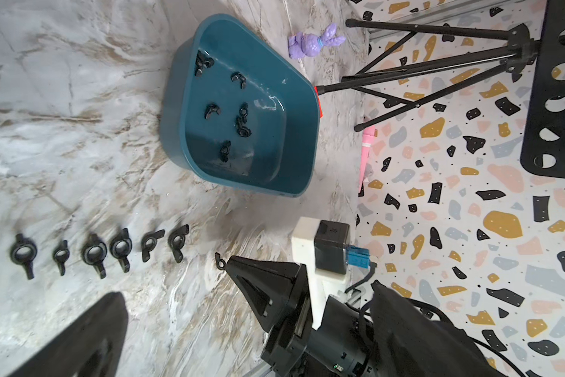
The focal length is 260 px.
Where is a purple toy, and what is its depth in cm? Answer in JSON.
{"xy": [305, 44], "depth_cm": 41.9}
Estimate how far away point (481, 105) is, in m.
0.604
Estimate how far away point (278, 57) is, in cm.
32.3
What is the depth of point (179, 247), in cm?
29.5
